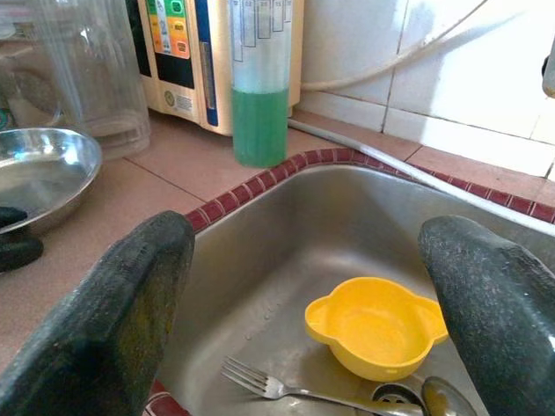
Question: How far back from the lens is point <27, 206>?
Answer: about 319 mm

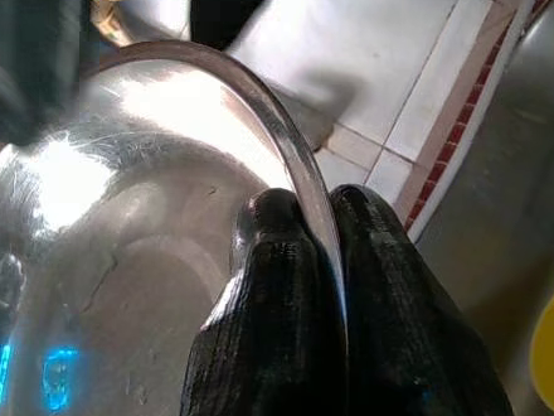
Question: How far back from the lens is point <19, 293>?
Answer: about 193 mm

